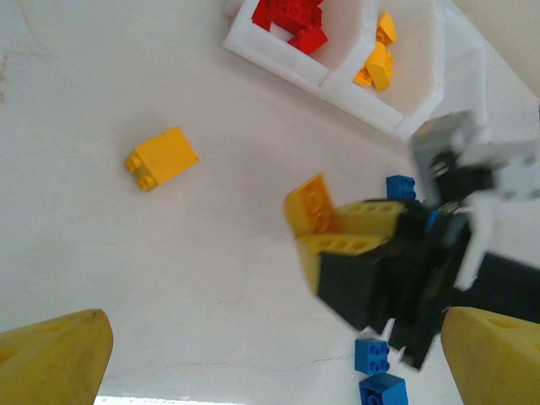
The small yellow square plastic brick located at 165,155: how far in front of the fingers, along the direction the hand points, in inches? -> approximately 6.4 inches
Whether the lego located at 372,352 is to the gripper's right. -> yes
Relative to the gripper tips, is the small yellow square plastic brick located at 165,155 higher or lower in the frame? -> higher
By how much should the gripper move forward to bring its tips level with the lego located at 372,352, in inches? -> approximately 6.9 inches
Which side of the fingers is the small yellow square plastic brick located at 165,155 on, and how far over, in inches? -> left: 3.1 inches
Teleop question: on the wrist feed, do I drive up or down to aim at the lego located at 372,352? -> down
